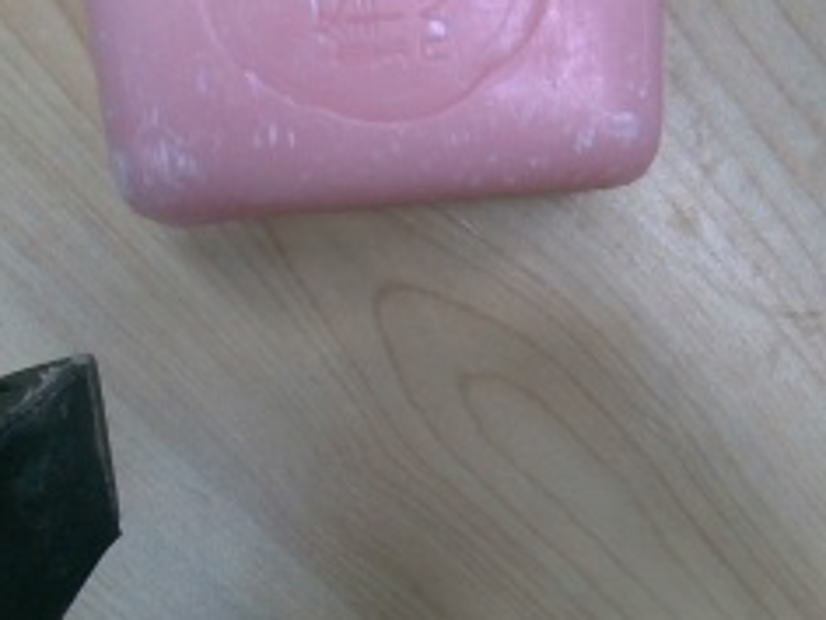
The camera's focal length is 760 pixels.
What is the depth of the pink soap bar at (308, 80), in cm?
9.9
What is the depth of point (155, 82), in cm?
9.6
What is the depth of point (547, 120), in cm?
9.7
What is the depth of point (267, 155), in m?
0.099
